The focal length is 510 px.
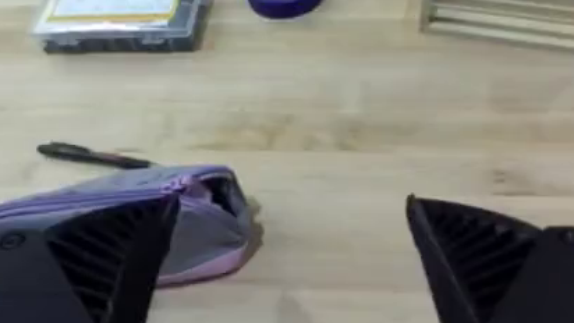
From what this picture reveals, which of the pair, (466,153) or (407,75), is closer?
(466,153)

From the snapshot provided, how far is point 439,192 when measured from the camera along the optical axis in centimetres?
45.3

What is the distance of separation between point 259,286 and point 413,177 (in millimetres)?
169

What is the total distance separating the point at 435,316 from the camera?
15.71 inches

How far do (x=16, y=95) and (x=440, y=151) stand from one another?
474mm

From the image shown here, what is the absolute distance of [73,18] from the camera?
0.59m

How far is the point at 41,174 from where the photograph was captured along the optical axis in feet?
1.71

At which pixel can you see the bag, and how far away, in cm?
(198, 215), 38.1 cm

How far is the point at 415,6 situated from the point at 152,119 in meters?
0.32

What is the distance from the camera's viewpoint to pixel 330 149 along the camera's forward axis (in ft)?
1.62

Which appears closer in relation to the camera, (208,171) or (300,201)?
(208,171)

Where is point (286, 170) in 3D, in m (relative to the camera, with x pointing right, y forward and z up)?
(-0.001, 0.487, -0.009)

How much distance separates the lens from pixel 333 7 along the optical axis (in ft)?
1.96

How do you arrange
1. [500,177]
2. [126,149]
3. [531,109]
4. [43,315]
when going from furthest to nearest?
[126,149] > [531,109] > [500,177] > [43,315]

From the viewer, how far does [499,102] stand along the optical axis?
0.50 metres

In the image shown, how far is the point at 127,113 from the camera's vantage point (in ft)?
1.80

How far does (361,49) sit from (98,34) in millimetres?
297

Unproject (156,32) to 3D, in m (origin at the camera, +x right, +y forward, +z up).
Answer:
(-0.144, 0.565, 0.143)
